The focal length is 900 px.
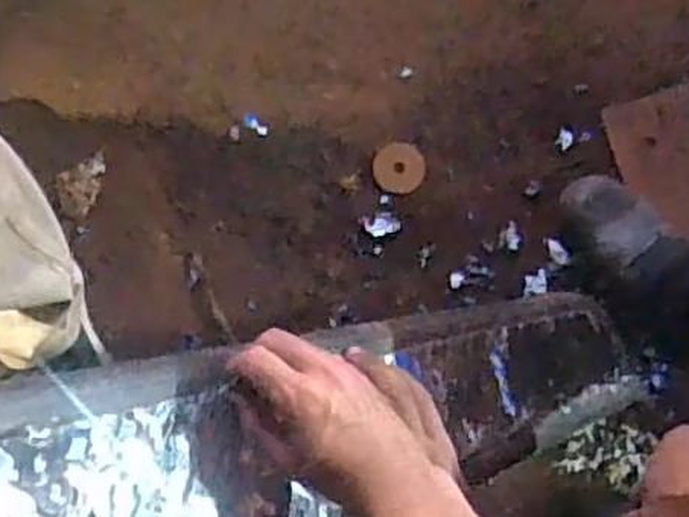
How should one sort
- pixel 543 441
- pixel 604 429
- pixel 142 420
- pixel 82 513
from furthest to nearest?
pixel 604 429
pixel 543 441
pixel 142 420
pixel 82 513

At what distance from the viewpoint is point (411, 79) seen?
1196 mm

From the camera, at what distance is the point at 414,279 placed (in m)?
1.161

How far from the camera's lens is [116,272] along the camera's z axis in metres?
1.163

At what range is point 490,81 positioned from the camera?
120.0 cm

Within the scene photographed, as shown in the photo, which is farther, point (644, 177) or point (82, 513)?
point (644, 177)

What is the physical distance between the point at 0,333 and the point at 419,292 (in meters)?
0.505

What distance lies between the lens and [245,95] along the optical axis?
1191 millimetres

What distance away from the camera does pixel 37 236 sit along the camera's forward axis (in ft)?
2.871

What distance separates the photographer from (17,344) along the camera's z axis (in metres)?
0.930

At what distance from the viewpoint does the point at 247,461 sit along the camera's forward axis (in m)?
0.532

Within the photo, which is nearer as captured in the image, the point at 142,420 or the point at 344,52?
the point at 142,420

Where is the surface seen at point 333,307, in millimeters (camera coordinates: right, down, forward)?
(-14, 64, 1158)

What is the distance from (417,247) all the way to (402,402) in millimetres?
579

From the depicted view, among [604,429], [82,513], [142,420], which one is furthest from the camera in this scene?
[604,429]

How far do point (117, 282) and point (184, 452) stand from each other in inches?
27.85

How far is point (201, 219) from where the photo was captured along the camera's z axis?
1.172m

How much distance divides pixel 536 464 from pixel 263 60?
2.096ft

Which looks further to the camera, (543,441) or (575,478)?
(575,478)

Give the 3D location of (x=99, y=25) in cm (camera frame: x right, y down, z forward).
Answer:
(-32.3, -30.8, 119.0)

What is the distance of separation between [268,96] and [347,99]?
0.105 metres

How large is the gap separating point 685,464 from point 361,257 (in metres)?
0.572

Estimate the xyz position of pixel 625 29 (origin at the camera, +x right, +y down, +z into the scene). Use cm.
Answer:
(37.9, -30.9, 120.6)
